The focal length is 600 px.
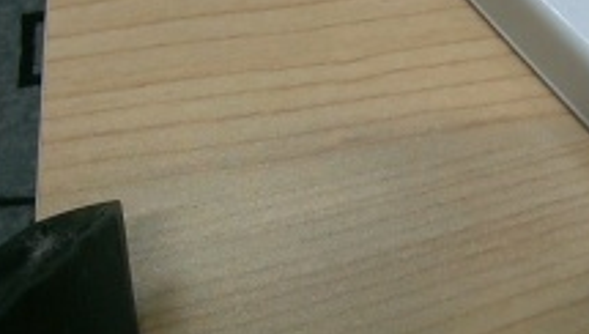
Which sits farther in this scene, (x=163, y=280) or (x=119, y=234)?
(x=163, y=280)

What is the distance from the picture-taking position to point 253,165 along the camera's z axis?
0.114 metres

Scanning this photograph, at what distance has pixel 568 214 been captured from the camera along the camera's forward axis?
0.103 m

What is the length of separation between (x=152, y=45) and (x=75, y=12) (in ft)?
0.065

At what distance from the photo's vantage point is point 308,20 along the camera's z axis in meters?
0.130

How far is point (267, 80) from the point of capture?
0.123m

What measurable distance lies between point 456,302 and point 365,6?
0.220 feet

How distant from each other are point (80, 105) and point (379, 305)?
7.1 cm

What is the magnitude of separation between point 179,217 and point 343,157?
3.2 centimetres

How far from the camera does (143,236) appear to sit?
0.360 ft

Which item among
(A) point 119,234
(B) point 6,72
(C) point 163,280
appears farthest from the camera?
(B) point 6,72

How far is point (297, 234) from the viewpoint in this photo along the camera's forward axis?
0.350 feet

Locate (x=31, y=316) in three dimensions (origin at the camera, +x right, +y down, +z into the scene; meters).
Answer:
(-0.028, 0.016, 0.066)

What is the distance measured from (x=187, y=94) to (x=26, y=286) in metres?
0.063

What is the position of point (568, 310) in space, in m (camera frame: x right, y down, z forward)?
(0.046, 0.024, 0.095)

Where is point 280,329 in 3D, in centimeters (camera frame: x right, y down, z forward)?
(-0.2, 2.7, 9.9)

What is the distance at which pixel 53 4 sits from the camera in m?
0.138

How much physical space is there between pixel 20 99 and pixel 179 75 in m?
0.937

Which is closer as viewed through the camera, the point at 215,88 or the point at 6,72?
the point at 215,88

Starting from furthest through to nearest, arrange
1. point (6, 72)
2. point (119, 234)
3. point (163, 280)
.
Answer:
point (6, 72) → point (163, 280) → point (119, 234)

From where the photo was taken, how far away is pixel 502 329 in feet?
0.310

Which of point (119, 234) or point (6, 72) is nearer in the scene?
point (119, 234)

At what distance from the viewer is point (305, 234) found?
107 mm
